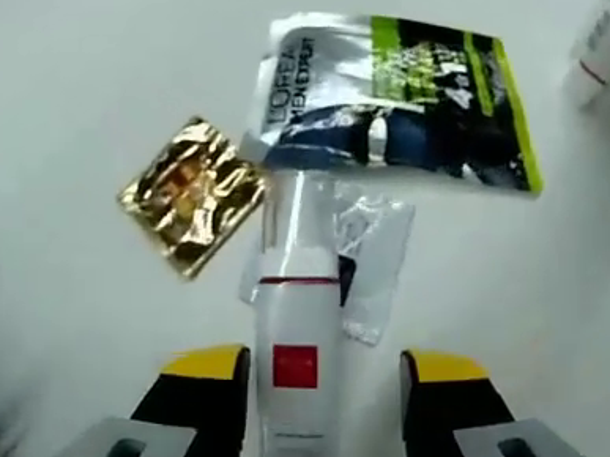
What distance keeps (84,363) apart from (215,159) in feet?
0.428

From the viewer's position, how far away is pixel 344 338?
13.7cm

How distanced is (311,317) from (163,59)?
19.2cm

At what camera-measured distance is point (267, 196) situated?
0.142m

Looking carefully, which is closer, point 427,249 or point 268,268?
point 268,268

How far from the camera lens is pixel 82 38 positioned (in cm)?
21.3

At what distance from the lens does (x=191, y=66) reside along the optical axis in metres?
0.187

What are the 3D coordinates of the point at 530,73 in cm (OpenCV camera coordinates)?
(15.6, -10.4, 17.4)

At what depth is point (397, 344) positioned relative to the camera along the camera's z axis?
135mm

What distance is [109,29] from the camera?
212 millimetres

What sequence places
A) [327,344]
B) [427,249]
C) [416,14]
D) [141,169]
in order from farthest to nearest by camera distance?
[416,14]
[141,169]
[427,249]
[327,344]

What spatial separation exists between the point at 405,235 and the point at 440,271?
2.3 centimetres

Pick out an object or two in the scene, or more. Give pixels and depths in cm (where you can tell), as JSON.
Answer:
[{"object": "gold foil sachet", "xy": [193, 196], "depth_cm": 15.9}, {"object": "crinkled clear wrapper", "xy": [369, 254]}, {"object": "round white table", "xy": [82, 78], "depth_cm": 19.6}, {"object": "red square label", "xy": [295, 369], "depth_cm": 10.5}]

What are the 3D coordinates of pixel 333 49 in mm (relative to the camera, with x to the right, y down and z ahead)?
(17, -107, 180)

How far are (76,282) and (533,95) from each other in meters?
0.297

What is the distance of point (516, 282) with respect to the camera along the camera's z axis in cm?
13.8

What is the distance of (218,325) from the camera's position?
14.2 centimetres

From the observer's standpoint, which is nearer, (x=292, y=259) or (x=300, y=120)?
(x=292, y=259)
